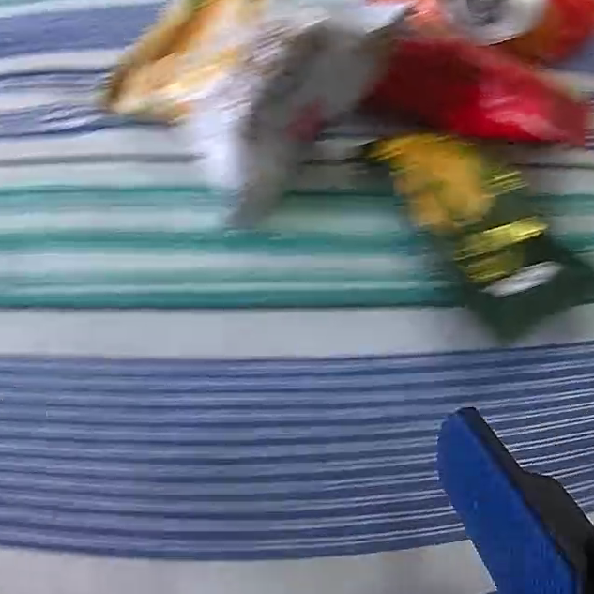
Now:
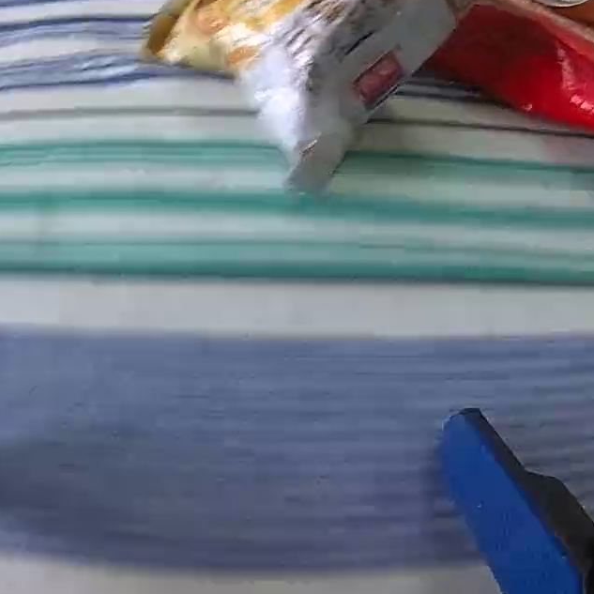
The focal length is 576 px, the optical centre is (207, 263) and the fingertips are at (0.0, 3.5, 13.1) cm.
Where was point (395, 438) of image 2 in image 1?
[328, 442]
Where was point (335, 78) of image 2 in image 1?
[269, 126]
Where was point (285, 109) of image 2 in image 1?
[224, 156]
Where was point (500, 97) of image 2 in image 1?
[433, 130]
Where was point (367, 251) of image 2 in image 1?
[304, 279]
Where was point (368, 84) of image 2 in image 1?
[301, 129]
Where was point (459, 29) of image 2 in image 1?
[388, 72]
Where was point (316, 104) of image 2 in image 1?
[253, 150]
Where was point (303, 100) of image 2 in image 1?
[240, 148]
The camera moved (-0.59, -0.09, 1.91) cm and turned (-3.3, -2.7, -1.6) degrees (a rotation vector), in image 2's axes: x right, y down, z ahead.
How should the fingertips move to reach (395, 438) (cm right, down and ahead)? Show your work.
Match in image 1: (328, 442)
Lens distortion: too large to triangulate
Depth by eye ≈ 11.5 cm
Right of the camera ≈ 4.0 cm
Down from the camera ≈ 3.7 cm
From the fingertips = (right, down, depth) − fingertips = (4.0, 3.7, 11.5) − (0.0, 3.5, 13.1) = (4.0, 0.2, -1.6) cm
Between the fingers? maybe
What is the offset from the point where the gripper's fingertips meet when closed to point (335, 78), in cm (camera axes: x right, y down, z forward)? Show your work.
Match in image 1: (269, 126)
Lens distortion: too large to triangulate
Depth by eye ≈ 14.1 cm
Right of the camera ≈ 3.3 cm
Down from the camera ≈ -4.8 cm
From the fingertips = (right, down, depth) − fingertips = (3.3, -4.8, 14.1) − (0.0, 3.5, 13.1) = (3.3, -8.3, 1.0) cm
Between the fingers? no
